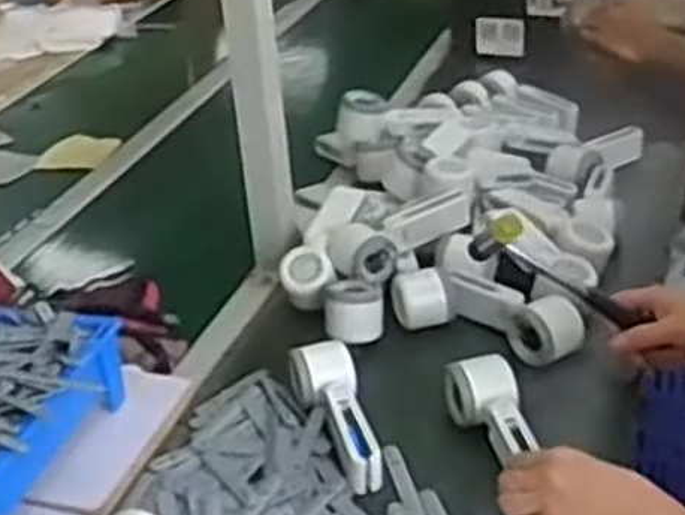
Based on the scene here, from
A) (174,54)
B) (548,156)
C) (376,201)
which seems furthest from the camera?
(174,54)

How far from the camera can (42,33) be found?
192.3 centimetres

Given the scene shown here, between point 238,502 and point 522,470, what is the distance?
23.3cm

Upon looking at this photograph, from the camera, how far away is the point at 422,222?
3.909 ft

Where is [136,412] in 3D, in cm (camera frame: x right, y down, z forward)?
(-19.6, 14.8, 104.7)

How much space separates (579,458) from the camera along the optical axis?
2.784 ft

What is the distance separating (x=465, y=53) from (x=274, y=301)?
736 mm

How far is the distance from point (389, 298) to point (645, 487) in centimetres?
37.7

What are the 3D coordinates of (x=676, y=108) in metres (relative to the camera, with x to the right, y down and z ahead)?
(0.523, -0.235, 1.779)

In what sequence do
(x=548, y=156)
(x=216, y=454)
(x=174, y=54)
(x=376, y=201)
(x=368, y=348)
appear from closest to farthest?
(x=216, y=454), (x=368, y=348), (x=376, y=201), (x=548, y=156), (x=174, y=54)

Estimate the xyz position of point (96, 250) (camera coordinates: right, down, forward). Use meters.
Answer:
(-0.482, -0.013, 2.131)

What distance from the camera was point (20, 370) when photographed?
3.023 feet

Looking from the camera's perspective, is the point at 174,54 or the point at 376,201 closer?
the point at 376,201

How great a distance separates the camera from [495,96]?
60.54 inches

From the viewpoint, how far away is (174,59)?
216.9cm

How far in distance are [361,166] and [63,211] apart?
39.5 cm

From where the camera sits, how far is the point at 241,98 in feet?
3.849

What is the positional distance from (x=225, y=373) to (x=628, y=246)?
44.8cm

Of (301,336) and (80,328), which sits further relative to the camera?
(301,336)

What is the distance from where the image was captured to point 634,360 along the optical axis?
1.037 metres

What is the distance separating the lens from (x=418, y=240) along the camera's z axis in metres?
1.191

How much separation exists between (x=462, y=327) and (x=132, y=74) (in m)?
1.222
